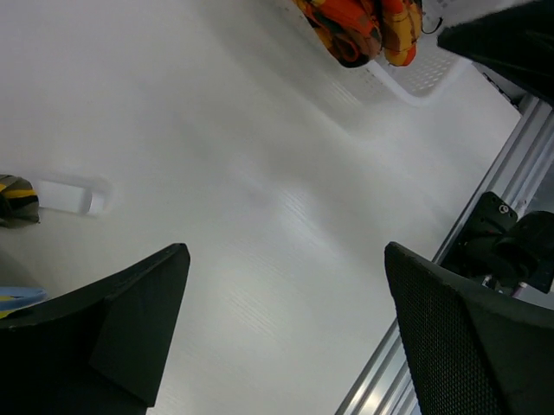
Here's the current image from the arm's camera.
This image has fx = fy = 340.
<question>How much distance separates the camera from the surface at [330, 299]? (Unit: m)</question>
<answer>0.455</answer>
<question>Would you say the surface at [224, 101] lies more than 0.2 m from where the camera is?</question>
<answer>Yes</answer>
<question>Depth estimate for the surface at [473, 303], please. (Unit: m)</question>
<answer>0.085</answer>
